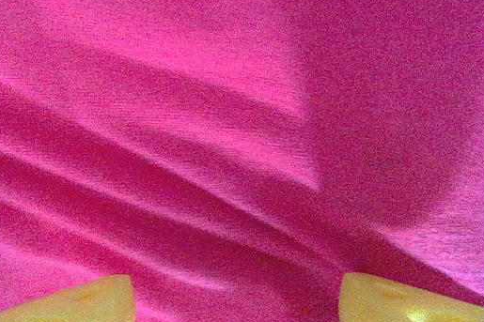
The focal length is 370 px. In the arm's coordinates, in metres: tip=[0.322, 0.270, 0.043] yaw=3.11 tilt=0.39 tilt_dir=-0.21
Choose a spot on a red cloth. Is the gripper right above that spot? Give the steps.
Red cloth: pixel (232, 117)
Where the gripper would land: (255, 258)
Offset right in the picture ≈ -0.006 m
Offset up in the picture ≈ 0.042 m
Picture right, in the arm's axes = (cos(yaw), sin(yaw)) = (cos(3.11), sin(3.11)) = (-1.000, 0.032)
Picture up, in the arm's axes = (-sin(yaw), cos(yaw)) = (-0.032, -1.000)
Move = offset right × picture right + offset up × picture up = -0.006 × (-1.000, 0.032) + 0.042 × (-0.032, -1.000) = (0.005, -0.042) m
Goal = tip + move = (0.322, 0.270) + (0.005, -0.042) = (0.327, 0.228) m
Distance to move = √(0.005² + (-0.042)²) = 0.042 m
Lined up (within 0.02 m)? 0.042 ≥ 0.02, so no
